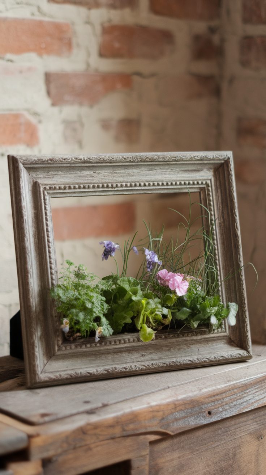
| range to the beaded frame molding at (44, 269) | 141 cm |
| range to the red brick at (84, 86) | 175 cm |
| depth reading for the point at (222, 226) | 156 cm |
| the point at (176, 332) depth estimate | 150 cm |
